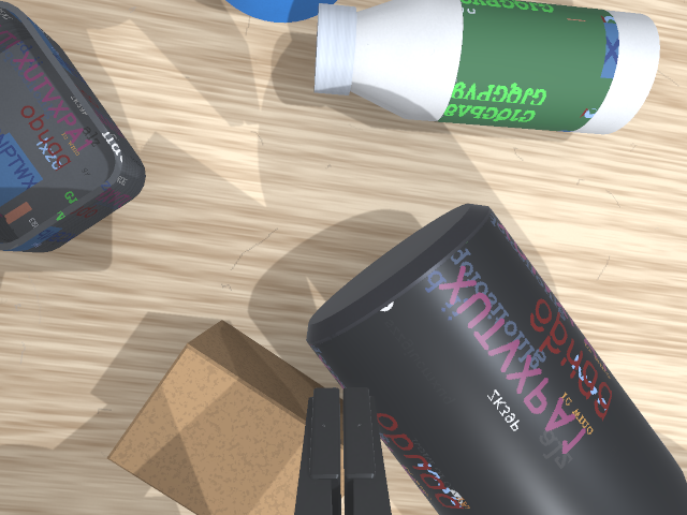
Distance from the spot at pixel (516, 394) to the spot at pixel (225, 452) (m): 0.08
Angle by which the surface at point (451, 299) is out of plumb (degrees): 85
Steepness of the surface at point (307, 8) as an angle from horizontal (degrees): 89
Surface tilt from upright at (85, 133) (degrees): 90
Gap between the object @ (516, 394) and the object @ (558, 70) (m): 0.04
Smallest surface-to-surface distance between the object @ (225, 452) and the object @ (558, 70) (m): 0.09
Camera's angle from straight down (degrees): 6
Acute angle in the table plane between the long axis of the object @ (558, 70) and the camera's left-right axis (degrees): 3
